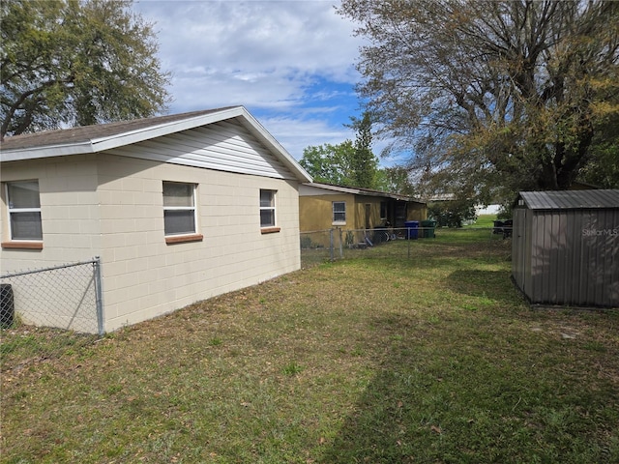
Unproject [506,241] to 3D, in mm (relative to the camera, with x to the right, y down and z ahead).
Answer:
(10097, 471, 19109)

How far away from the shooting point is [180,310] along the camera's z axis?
22.7 ft

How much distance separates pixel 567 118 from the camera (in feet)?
33.7

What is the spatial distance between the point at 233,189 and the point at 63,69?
51.7 ft

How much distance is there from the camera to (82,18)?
18.0 metres

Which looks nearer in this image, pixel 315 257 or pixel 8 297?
pixel 8 297

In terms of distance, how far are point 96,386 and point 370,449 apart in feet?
9.90

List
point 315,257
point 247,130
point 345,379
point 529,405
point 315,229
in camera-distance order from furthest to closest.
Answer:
1. point 315,229
2. point 315,257
3. point 247,130
4. point 345,379
5. point 529,405

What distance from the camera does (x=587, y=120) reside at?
34.6ft

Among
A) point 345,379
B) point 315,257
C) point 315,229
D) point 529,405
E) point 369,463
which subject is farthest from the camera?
point 315,229

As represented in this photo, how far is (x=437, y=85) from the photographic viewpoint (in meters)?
12.8

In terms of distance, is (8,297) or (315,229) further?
(315,229)

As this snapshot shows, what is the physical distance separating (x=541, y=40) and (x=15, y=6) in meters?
20.9

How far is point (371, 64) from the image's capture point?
13.4 metres

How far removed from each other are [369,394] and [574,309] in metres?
4.98

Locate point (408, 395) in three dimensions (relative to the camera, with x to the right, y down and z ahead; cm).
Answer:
(99, 163, 371)

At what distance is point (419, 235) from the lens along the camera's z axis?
24.0m

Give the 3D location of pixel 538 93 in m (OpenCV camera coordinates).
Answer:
(7.30, -4.43, 11.88)

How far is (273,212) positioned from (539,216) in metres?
6.46

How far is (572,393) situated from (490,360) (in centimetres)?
96

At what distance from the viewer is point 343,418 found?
3363mm

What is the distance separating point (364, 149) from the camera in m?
44.6

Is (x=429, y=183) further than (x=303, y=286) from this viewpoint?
Yes
